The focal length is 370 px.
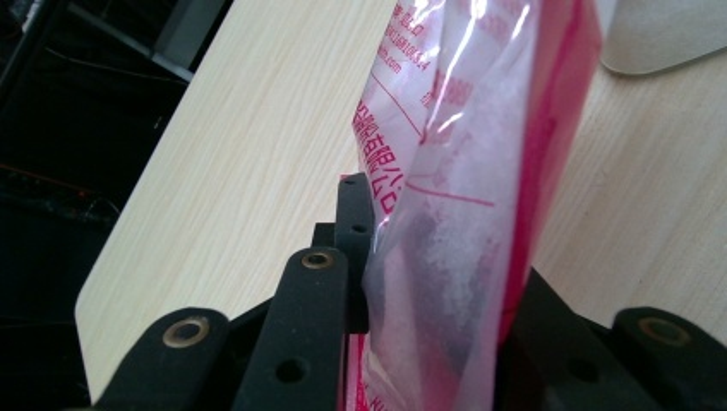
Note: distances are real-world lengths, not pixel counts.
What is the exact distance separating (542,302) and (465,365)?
0.02m

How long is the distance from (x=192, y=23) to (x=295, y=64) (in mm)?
1366

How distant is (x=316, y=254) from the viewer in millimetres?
81

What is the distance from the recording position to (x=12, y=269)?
1246mm

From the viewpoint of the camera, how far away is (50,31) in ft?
3.12

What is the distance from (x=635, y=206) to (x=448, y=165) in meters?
0.12

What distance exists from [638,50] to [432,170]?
156 mm

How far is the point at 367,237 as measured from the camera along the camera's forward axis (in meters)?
0.09

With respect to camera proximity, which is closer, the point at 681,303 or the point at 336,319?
the point at 336,319

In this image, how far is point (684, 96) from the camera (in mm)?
146

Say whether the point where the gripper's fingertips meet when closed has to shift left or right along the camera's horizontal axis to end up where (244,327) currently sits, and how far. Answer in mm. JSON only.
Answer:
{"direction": "left", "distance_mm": 32}

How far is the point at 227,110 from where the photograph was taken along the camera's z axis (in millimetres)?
379

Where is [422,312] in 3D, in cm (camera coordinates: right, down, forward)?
(1.1, 1.9, 6.8)

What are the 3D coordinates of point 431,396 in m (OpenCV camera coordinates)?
(0.013, 0.037, 0.071)

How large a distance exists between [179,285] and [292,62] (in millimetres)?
223

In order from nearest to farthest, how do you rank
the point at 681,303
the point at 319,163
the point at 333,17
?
the point at 681,303
the point at 319,163
the point at 333,17

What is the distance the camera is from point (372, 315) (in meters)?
0.08

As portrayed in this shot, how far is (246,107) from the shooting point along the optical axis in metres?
0.36

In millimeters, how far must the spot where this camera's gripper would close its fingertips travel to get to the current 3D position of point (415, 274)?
45

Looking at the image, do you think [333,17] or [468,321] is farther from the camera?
[333,17]

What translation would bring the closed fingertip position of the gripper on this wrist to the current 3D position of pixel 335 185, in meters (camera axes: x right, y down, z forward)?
(-0.029, -0.015, 0.138)

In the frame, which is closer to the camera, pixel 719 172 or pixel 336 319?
pixel 336 319

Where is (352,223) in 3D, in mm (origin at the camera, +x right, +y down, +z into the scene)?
(-3, 4, 94)

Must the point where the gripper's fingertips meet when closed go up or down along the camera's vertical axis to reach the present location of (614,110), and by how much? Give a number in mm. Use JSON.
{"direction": "up", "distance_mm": 43}

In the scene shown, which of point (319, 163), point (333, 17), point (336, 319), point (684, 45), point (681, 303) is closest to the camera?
point (336, 319)

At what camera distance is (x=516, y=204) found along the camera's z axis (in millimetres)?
55

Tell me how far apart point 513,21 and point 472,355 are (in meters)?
0.05
